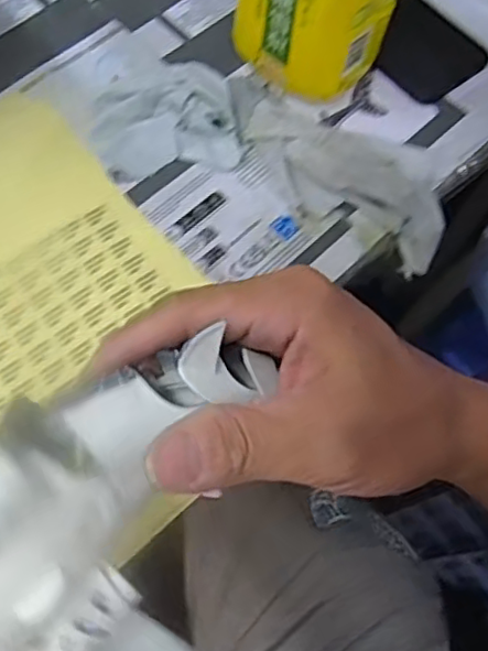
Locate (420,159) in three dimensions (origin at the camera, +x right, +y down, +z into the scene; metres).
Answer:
(0.123, -0.117, 0.477)

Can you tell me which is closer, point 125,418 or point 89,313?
point 125,418

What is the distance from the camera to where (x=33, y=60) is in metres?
0.494

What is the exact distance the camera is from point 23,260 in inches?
16.75

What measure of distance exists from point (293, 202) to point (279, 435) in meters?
0.256

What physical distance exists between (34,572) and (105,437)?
42mm

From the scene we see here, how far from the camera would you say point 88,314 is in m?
0.414

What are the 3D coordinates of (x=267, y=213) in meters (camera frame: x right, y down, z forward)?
(0.016, -0.077, 0.458)

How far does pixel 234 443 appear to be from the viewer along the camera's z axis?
0.723ft

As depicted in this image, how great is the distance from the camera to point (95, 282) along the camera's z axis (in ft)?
1.379

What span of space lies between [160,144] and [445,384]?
0.935 feet

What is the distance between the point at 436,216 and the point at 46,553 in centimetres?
34.4

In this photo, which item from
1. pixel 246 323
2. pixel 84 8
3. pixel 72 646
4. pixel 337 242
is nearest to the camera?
pixel 72 646

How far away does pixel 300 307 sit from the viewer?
0.796 ft

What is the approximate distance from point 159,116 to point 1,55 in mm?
144

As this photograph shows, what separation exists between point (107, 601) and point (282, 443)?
0.239ft

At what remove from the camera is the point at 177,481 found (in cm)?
21.2

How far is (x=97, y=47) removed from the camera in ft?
1.637

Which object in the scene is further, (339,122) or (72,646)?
(339,122)

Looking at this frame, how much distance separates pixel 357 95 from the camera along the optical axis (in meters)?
0.507

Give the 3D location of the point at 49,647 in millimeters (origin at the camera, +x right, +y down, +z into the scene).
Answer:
(-58, 95, 204)

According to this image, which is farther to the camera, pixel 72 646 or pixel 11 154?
pixel 11 154

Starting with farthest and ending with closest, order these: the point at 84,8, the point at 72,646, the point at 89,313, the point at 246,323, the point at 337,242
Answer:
1. the point at 84,8
2. the point at 337,242
3. the point at 89,313
4. the point at 246,323
5. the point at 72,646
